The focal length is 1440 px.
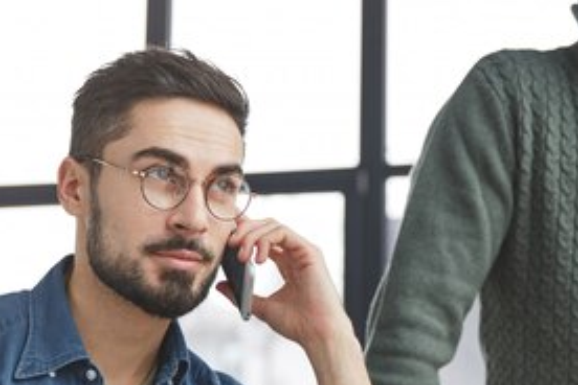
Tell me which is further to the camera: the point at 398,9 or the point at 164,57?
the point at 398,9

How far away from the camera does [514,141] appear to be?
1813mm

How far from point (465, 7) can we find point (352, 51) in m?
0.33

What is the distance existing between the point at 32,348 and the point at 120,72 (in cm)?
37

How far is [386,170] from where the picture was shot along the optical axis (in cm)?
383

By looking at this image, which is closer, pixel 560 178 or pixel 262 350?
pixel 560 178

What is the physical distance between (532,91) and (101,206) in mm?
562

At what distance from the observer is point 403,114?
3877mm

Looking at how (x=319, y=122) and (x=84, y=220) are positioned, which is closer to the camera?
(x=84, y=220)

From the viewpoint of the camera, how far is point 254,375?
3857 mm

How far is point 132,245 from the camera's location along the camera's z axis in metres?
1.65

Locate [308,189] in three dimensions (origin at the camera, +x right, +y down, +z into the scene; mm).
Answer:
(54, -8, 3893)

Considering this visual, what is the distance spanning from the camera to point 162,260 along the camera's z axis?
164cm

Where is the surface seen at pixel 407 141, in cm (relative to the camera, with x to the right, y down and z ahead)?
(32, -14, 385)

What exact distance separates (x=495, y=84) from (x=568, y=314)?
31 cm

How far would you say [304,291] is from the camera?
1724 millimetres

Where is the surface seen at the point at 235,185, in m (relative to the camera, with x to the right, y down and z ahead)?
(-0.06, -0.01, 1.70)

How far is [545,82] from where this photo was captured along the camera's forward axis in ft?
6.05

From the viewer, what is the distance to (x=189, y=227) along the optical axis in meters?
1.65

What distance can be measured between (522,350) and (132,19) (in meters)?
2.59

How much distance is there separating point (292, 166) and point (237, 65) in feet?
1.14
